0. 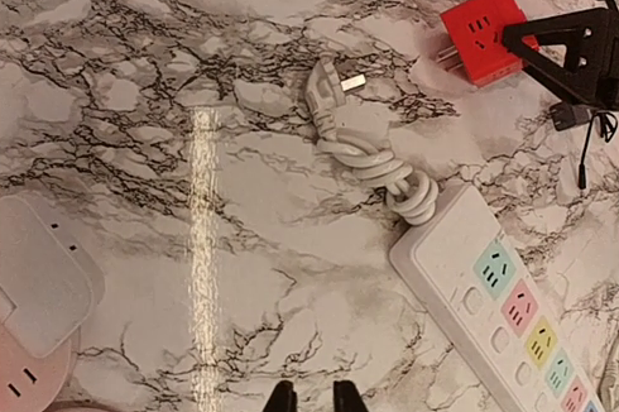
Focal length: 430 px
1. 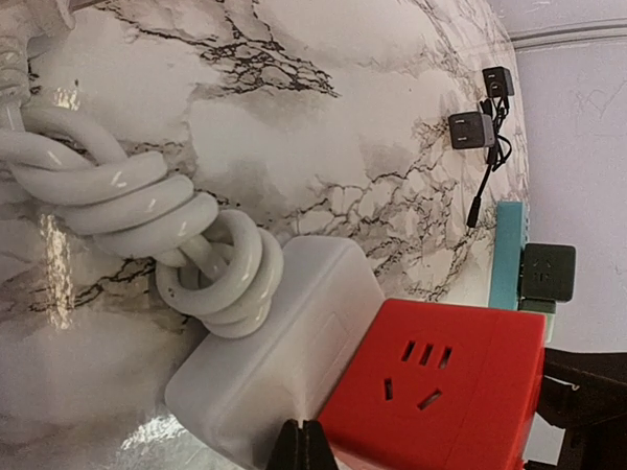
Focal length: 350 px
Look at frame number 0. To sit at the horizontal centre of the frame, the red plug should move left.
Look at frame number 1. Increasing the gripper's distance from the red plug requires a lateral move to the left.
